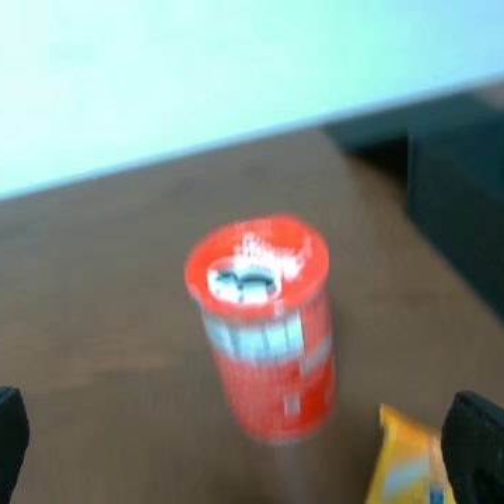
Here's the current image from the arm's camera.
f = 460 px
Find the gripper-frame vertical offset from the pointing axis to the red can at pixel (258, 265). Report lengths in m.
down by 0.033
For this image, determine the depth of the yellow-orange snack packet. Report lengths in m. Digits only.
0.201
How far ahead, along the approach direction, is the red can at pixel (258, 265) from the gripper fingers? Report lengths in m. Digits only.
0.130
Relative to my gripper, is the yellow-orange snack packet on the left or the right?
right
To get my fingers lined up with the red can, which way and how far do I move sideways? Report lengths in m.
right by 0.014
